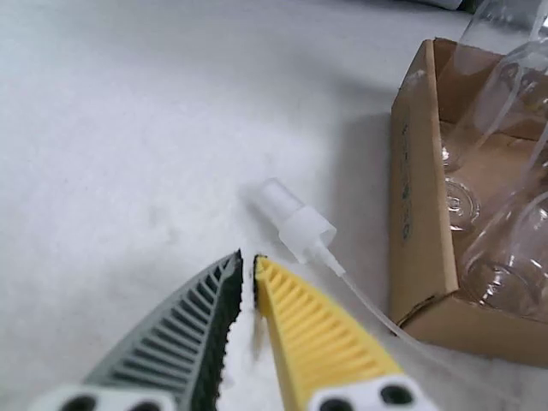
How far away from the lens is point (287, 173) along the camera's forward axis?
8.94 inches

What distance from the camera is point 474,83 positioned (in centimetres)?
25.0

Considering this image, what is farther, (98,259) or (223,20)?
(223,20)

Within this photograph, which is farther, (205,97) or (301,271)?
(205,97)

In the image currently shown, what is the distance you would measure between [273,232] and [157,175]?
0.240 ft

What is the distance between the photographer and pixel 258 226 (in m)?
0.202

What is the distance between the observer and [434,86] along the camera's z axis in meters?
0.207

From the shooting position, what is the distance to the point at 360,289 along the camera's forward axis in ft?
0.614

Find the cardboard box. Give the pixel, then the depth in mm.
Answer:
[417, 206], 179 mm

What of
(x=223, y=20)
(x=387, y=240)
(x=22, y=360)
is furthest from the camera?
(x=223, y=20)

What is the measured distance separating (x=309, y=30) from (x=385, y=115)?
11.4 cm

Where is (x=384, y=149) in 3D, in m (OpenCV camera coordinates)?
(0.071, -0.037, 0.250)

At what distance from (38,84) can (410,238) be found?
244 millimetres

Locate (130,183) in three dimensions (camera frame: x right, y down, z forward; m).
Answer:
(-0.078, -0.012, 0.209)

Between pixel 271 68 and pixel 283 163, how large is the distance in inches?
3.84

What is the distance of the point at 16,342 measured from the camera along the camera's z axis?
0.154 metres

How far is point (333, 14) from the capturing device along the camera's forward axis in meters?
0.353

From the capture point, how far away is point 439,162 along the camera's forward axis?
0.172 metres
